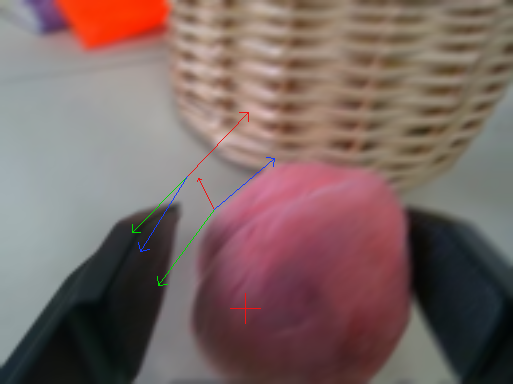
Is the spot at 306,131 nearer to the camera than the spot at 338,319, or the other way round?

spot at 338,319

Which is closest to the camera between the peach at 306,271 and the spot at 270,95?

peach at 306,271

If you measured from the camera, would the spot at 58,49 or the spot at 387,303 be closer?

spot at 387,303

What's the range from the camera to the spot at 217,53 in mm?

135

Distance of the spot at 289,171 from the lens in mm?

93

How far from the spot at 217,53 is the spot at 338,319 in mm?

116

